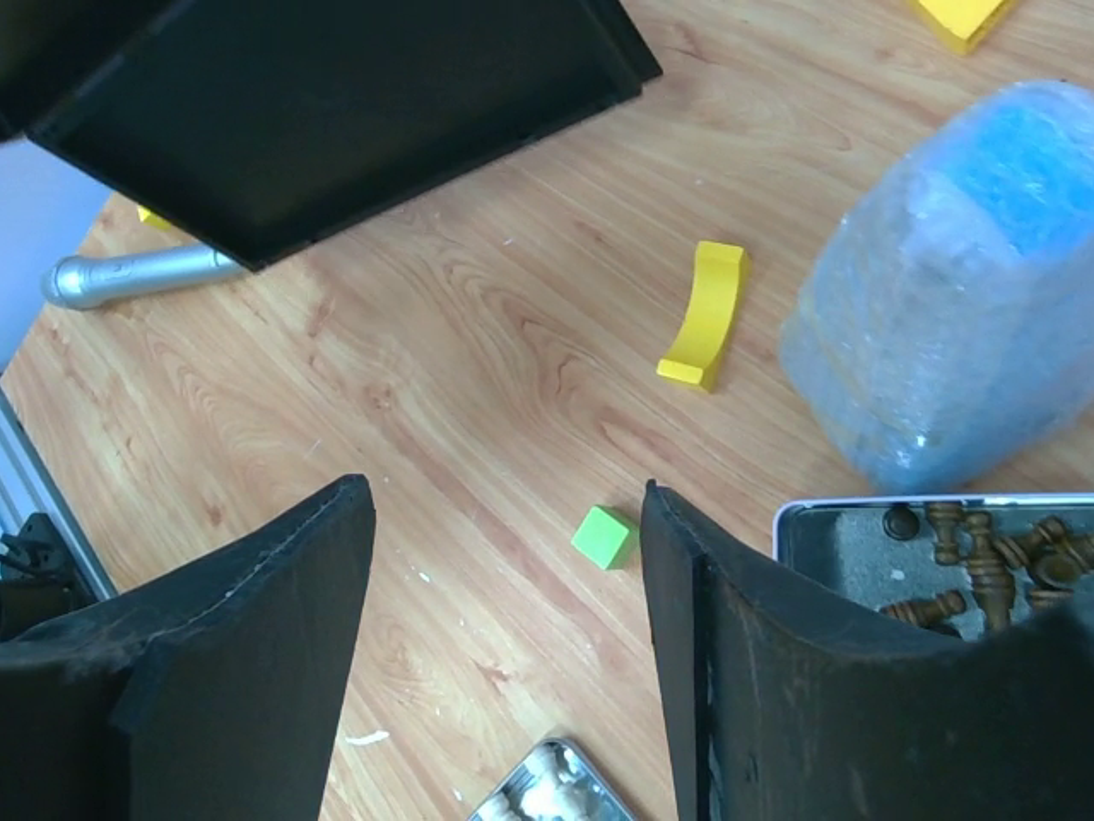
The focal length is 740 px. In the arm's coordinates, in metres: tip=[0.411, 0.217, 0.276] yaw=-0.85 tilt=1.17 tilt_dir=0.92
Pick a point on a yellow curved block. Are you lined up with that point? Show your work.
Yellow curved block: at (688, 366)
Where the gripper would land, going straight down: (740, 551)
Error right in the picture ≈ -0.014 m
Error up in the picture ≈ 0.093 m
Picture right, in the arm's axes = (cos(yaw), sin(yaw)) = (cos(-0.85), sin(-0.85)) = (0.660, -0.751)
Picture up, in the arm's axes = (-sin(yaw), cos(yaw)) = (0.751, 0.660)
Move = error right · picture right + error up · picture up = -0.014 · (0.660, -0.751) + 0.093 · (0.751, 0.660) = (0.061, 0.072) m
New position = tip + move = (0.411, 0.217) + (0.061, 0.072) = (0.472, 0.289) m
Length of the move = √(0.061² + 0.072²) = 0.094 m
Lined up (within 0.02 m)? 0.094 ≥ 0.02, so no
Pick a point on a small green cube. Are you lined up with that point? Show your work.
Small green cube: at (602, 539)
Where the gripper would land, going straight down: (740, 551)
Error right in the picture ≈ -0.066 m
Error up in the picture ≈ 0.007 m
Picture right, in the arm's axes = (cos(yaw), sin(yaw)) = (cos(-0.85), sin(-0.85)) = (0.660, -0.751)
Picture up, in the arm's axes = (-sin(yaw), cos(yaw)) = (0.751, 0.660)
Move = error right · picture right + error up · picture up = -0.066 · (0.660, -0.751) + 0.007 · (0.751, 0.660) = (-0.038, 0.054) m
New position = tip + move = (0.411, 0.217) + (-0.038, 0.054) = (0.373, 0.271) m
Length of the move = √((-0.038)² + 0.054²) = 0.066 m
Lined up (within 0.02 m)? 0.066 ≥ 0.02, so no
